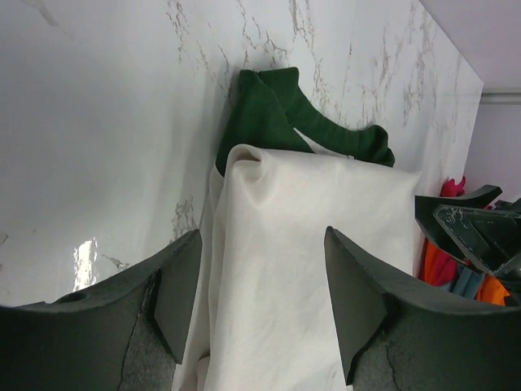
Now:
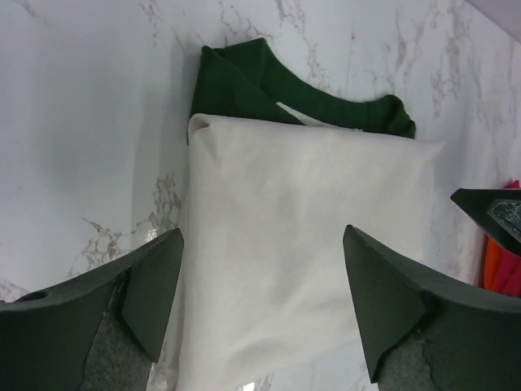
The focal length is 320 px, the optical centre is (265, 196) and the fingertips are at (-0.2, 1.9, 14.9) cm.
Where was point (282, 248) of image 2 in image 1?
[300, 275]
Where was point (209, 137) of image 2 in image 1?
[250, 169]
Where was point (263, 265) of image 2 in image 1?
[285, 292]
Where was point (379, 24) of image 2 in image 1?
[371, 39]
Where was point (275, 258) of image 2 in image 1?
[295, 285]
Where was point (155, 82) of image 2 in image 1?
[180, 102]
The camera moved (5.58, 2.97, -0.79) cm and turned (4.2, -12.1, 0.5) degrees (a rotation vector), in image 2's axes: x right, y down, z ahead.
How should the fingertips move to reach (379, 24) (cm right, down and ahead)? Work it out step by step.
In image 1: (371, 39)
Lens distortion: small
With the camera's turn undone = (371, 39) rotated by (-4.2, 12.1, -0.5) degrees = (446, 52)
Shift in x = 446 − 379 = 67 px
Pixels from centre = 446 − 265 = 181 px
Depth = (focal length × move right − pixels from centre × move ahead) / shift = (320 × 5.58 − 181 × (-0.79)) / 67 = (1785.6 − (-142.99)) / 67 = 1928.59 / 67 = 28.8 cm
Right of the camera ≈ 10.4 cm
Down from the camera ≈ -15.7 cm
From the fingertips = (right, down, depth) − fingertips = (10.4, -15.7, 28.8) − (-0.2, 1.9, 14.9) = (10.6, -17.6, 13.9) cm
Is that point where the fingertips would close? no
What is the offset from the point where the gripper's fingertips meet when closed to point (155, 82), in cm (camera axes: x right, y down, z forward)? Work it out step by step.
In image 1: (180, 102)
Lens distortion: small
With the camera's turn undone = (180, 102) rotated by (-4.2, 12.1, -0.5) degrees = (250, 130)
Shift in x = 250 − 155 = 95 px
Pixels from centre = 250 − 265 = -15 px
Depth = (focal length × move right − pixels from centre × move ahead) / shift = (320 × 5.58 − (-15) × (-0.79)) / 95 = (1785.6 − 11.85) / 95 = 1773.75 / 95 = 18.7 cm
Right of the camera = (x − centre x) × depth / focal length = (155 − 265) × 18.7 / 320 = -6.4 cm
Down from the camera = (y − centre y) × depth / focal length = (82 − 196) × 18.7 / 320 = -6.7 cm
From the fingertips = (right, down, depth) − fingertips = (-6.4, -6.7, 18.7) − (-0.2, 1.9, 14.9) = (-6.2, -8.6, 3.8) cm
Is that point where the fingertips would close? no
